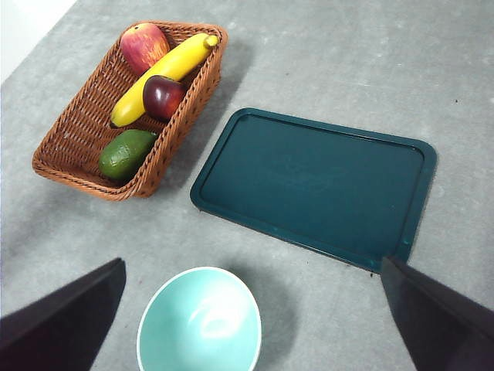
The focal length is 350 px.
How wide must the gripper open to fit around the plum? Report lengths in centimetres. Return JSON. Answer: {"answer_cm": 5.1}
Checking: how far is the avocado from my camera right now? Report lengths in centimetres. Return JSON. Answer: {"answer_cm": 44.3}
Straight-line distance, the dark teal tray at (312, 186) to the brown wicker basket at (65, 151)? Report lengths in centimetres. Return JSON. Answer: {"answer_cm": 35.8}
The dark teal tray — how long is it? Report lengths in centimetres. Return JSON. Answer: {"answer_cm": 26.8}
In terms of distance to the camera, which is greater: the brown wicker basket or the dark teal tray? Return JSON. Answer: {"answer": "brown wicker basket"}
